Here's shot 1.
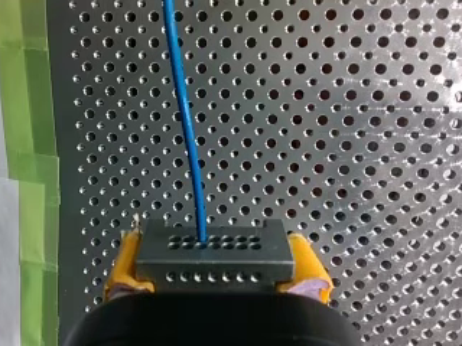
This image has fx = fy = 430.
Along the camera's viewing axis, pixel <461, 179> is 14 inches out.
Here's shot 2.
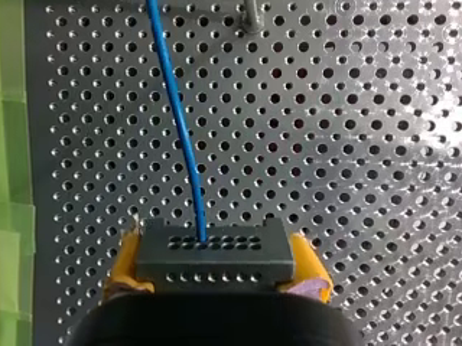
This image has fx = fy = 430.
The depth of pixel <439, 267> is 14 inches.
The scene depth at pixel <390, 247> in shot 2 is 15 inches.
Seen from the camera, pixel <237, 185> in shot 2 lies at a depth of 15 inches.
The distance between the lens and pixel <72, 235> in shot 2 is 15 inches.
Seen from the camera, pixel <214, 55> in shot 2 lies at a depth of 14 inches.
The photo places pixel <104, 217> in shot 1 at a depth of 16 inches.
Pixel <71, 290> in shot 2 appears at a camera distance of 16 inches.
